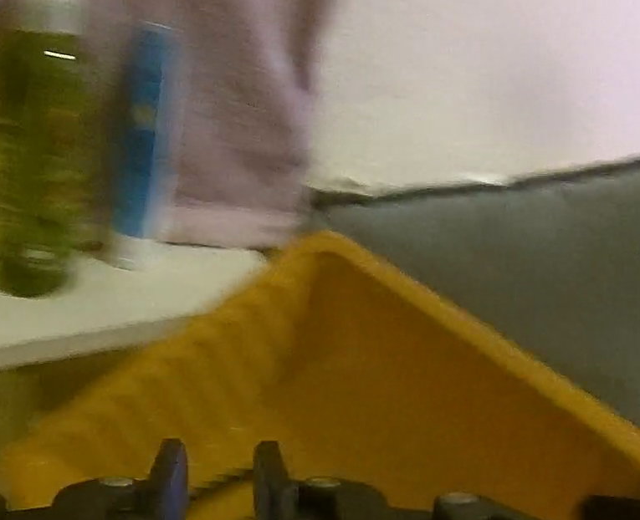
Prompt: Checking: how far is the spot at pixel (285, 272) from my camera right now?
Response: approximately 0.331 m

Prompt: Given the spot at pixel (432, 496) and the spot at pixel (632, 486), return the one closer to the camera.
Response: the spot at pixel (632, 486)

Prompt: Nearer to camera: the spot at pixel (412, 456), or the spot at pixel (597, 202)?
Response: the spot at pixel (412, 456)

Prompt: the camera and the spot at pixel (512, 302) less than 0.2 m apart? Return a boolean.
Response: false

